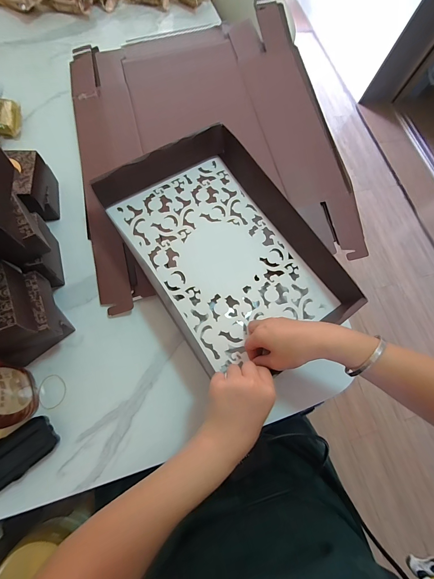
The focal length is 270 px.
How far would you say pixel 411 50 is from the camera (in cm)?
162.8

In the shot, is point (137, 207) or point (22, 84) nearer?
point (137, 207)

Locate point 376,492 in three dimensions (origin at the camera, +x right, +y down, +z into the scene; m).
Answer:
(0.622, 0.792, 1.042)

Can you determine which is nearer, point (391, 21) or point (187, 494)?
point (187, 494)

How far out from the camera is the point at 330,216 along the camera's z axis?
513 millimetres

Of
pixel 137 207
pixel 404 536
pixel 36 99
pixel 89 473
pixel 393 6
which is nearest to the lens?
pixel 89 473

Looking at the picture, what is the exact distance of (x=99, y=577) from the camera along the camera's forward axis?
9.64 inches

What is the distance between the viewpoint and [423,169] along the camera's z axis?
64.11 inches

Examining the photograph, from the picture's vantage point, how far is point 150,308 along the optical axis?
0.46m

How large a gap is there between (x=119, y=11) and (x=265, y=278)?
33.19 inches

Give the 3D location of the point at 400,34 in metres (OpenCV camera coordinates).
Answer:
(1.076, -1.493, 1.569)

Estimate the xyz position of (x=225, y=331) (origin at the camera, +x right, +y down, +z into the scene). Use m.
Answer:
(0.014, 0.069, 0.438)

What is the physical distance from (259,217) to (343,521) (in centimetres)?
48.5

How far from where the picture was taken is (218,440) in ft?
0.98

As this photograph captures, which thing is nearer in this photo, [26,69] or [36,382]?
[36,382]

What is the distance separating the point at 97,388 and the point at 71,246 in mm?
250

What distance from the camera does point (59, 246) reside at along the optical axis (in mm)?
475

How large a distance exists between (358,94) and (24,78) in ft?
6.69

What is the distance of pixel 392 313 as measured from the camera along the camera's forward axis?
1.31 m

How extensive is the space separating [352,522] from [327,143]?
0.65m

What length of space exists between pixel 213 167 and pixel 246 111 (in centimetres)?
16.2

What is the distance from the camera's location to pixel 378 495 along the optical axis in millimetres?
1040

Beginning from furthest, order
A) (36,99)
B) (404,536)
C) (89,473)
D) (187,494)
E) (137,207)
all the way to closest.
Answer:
(404,536) → (36,99) → (137,207) → (89,473) → (187,494)
